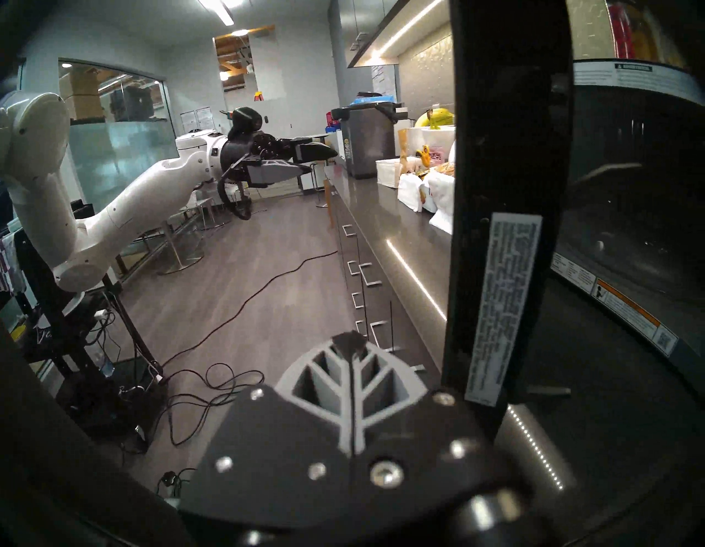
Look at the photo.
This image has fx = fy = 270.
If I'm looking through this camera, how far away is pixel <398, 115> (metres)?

1.374 m from the camera.

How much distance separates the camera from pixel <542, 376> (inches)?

Close to 9.5 in.

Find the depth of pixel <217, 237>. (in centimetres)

It's 362.7 cm away.

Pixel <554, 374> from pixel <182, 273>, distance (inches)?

Best guess: 124.7 in.

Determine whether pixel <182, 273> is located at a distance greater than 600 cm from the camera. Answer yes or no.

no

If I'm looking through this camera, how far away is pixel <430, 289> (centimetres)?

I'd say 40.3 cm.

